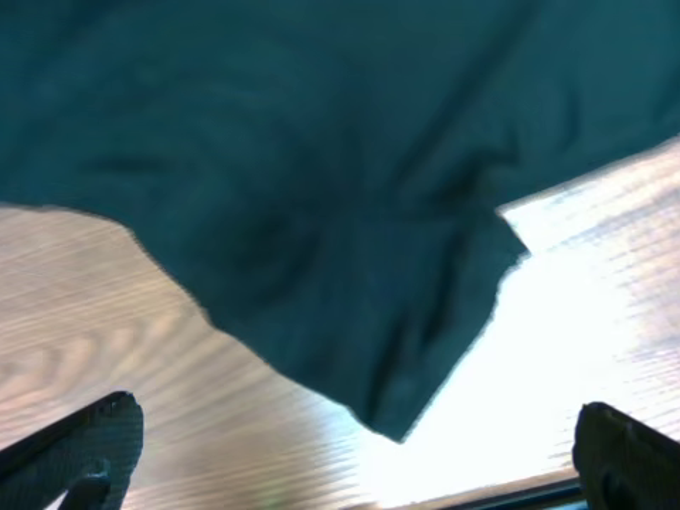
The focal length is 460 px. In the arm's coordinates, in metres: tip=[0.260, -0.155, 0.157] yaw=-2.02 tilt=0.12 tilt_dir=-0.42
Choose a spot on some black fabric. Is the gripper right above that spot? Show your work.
Black fabric: pixel (305, 136)
Spot straight below the gripper: (361, 216)
Error right in the picture ≈ -0.028 m
Error up in the picture ≈ 0.043 m
Picture right, in the arm's axes = (cos(yaw), sin(yaw)) = (cos(-2.02), sin(-2.02)) = (-0.434, -0.901)
Picture up, in the arm's axes = (-sin(yaw), cos(yaw)) = (0.901, -0.434)
Move = error right · picture right + error up · picture up = -0.028 · (-0.434, -0.901) + 0.043 · (0.901, -0.434) = (0.051, 0.007) m
New position = tip + move = (0.260, -0.155) + (0.051, 0.007) = (0.311, -0.148) m
Distance to move = √(0.051² + 0.007²) = 0.051 m
Lined up (within 0.02 m)? 0.051 ≥ 0.02, so no
